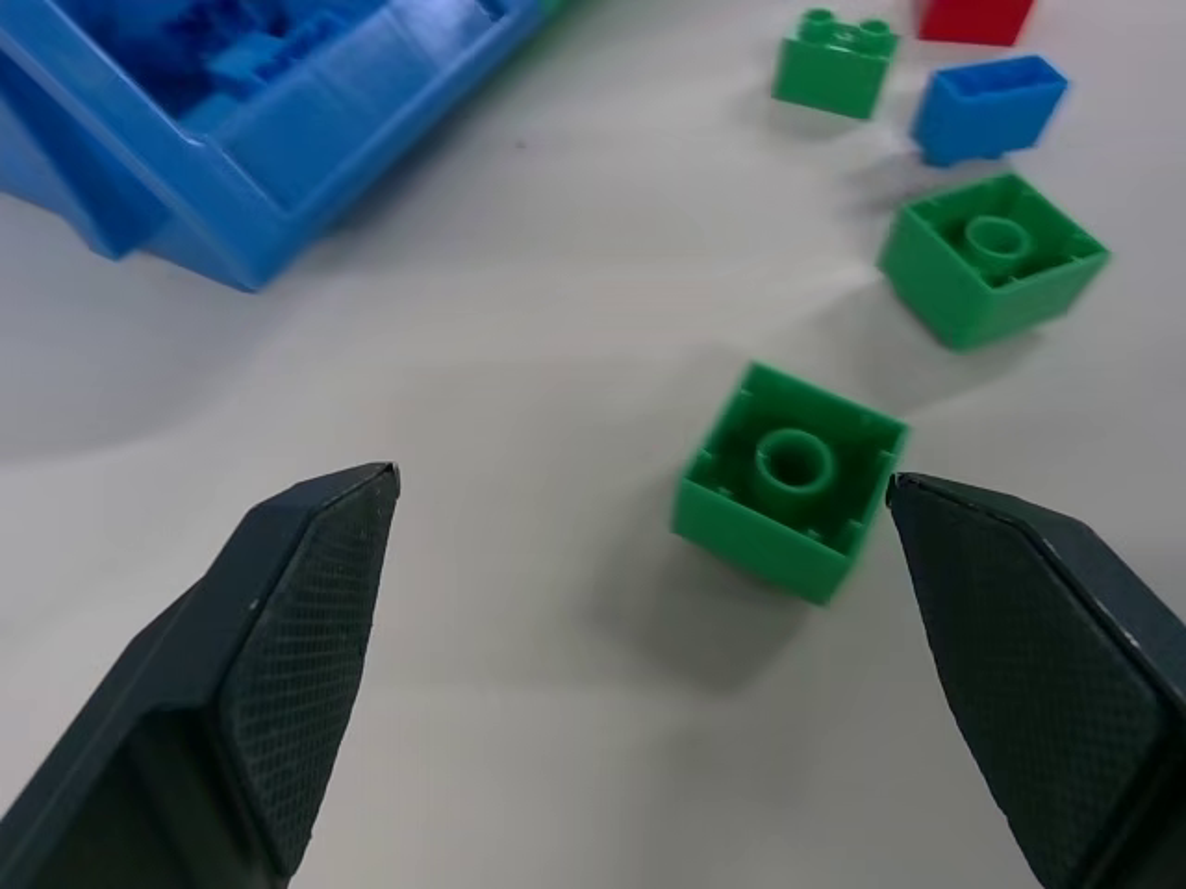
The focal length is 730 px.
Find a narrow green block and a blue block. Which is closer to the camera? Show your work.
Narrow green block: pixel (834, 63), depth ~ 22.1 cm
Blue block: pixel (986, 110), depth ~ 20.1 cm
Comparison: 20.1 < 22.1
Closer to the camera: blue block
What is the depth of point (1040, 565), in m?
0.07
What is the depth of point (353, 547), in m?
0.08
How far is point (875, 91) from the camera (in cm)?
22.1
